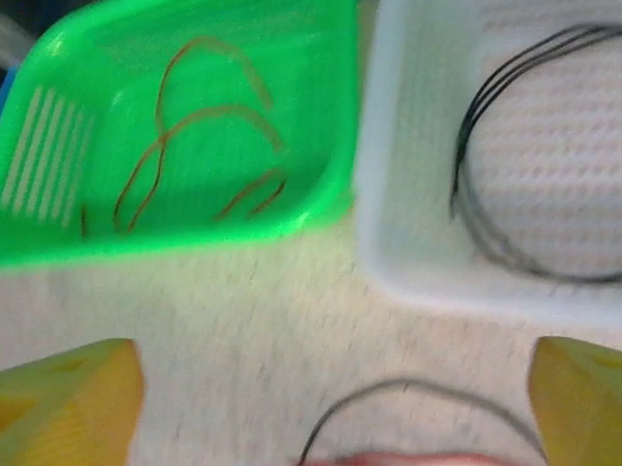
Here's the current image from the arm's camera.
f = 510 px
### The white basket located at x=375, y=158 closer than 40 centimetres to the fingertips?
yes

